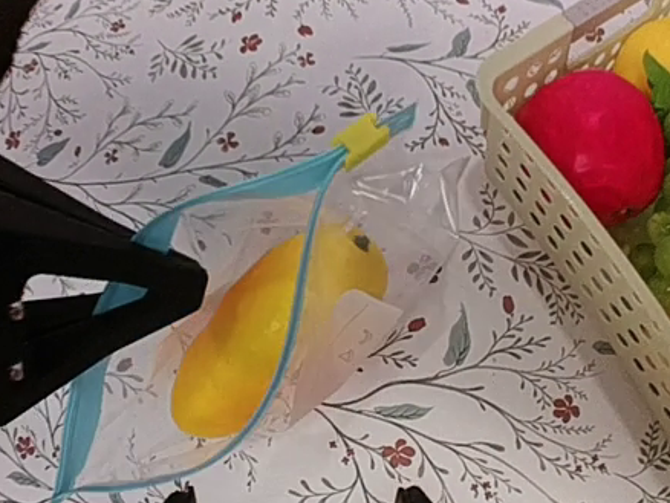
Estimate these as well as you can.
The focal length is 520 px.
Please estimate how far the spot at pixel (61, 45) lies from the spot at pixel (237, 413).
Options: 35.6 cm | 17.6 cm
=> 35.6 cm
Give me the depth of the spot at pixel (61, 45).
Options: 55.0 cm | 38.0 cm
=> 38.0 cm
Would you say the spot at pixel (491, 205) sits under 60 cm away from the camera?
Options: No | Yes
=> Yes
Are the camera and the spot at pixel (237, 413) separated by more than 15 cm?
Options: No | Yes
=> Yes
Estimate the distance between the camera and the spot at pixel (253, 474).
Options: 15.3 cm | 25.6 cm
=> 25.6 cm
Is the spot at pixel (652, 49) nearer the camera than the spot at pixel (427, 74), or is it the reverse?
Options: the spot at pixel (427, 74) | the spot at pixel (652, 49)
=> the spot at pixel (652, 49)
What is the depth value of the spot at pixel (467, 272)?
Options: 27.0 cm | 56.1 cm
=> 27.0 cm
